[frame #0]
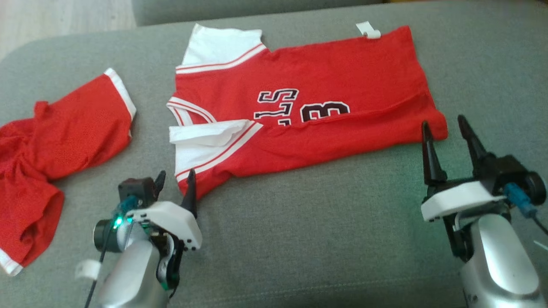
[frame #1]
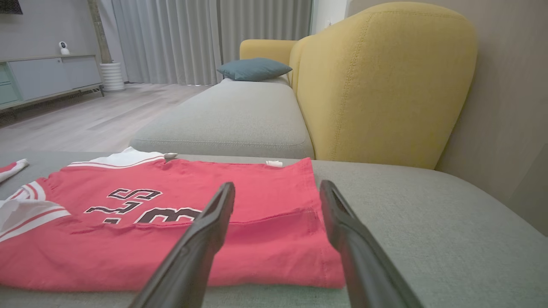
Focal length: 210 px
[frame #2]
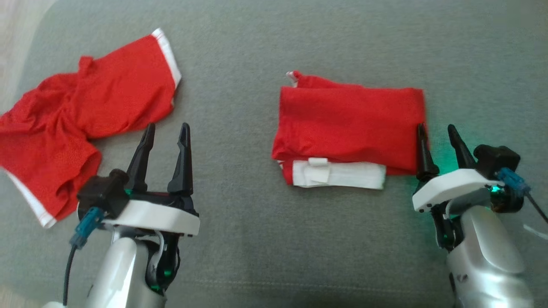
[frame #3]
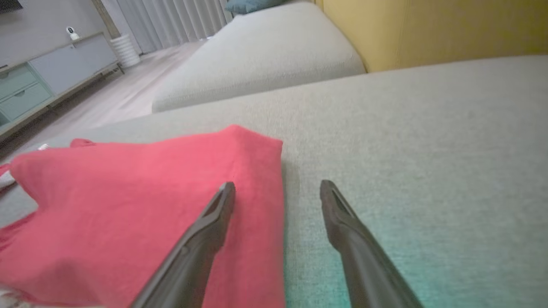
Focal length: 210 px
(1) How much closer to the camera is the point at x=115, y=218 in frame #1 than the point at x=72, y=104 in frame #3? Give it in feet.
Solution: 6.0 ft
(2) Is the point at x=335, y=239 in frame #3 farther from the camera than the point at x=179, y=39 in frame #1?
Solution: No
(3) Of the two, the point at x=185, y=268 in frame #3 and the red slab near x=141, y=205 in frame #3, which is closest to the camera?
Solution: The point at x=185, y=268 in frame #3
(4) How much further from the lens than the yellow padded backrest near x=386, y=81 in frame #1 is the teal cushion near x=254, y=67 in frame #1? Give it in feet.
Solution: 3.7 ft
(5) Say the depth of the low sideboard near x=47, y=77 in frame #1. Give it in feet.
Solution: 6.2 ft
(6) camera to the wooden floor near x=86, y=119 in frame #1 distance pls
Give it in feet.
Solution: 5.8 ft
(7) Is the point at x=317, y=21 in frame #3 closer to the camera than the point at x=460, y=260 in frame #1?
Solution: No
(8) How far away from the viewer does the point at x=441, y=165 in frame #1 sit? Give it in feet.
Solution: 1.8 ft
